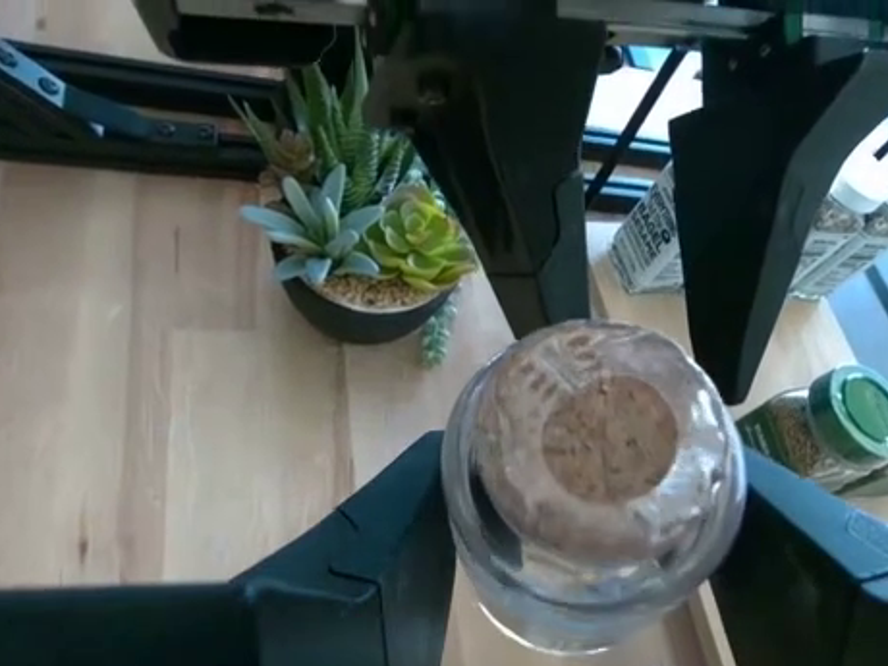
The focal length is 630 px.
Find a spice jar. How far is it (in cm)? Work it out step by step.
Pixel: (593, 466)
Edges: (521, 342), (658, 616)
Size in pixels = √((658 − 521)² + (616 − 342)²) = 306 px
Physical size ≈ 3.6 cm
Distance = focal length × physical size ÷ size in pixels = 630 × 3.6 ÷ 306 = 7.4 cm
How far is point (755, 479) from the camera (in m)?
0.084
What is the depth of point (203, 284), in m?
0.346
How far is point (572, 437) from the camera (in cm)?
7.3
